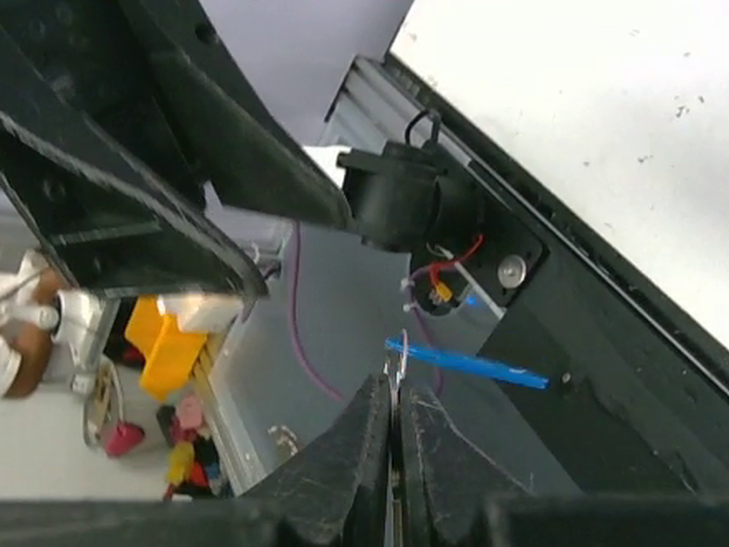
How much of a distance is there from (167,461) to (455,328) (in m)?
2.682

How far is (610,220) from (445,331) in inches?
7.89

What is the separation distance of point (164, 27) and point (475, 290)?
0.435 m

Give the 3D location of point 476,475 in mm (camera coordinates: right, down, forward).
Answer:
(15, 27, 85)

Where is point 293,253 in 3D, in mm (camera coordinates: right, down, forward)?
(-94, -26, 883)

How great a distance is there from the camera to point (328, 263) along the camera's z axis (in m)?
0.815

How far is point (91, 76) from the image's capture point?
22.4 cm

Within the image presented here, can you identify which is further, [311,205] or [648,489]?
[648,489]

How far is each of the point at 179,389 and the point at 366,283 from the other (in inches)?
19.72

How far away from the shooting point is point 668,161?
1.550ft

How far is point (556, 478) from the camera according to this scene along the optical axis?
0.513 metres

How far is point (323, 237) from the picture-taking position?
83.2 cm

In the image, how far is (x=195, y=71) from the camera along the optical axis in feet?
0.719

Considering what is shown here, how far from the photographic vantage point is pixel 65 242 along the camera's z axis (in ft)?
0.726

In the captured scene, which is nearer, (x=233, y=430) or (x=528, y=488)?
(x=528, y=488)

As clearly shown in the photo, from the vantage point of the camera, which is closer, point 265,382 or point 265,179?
point 265,179

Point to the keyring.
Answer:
(470, 362)

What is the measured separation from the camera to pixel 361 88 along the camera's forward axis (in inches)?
31.53
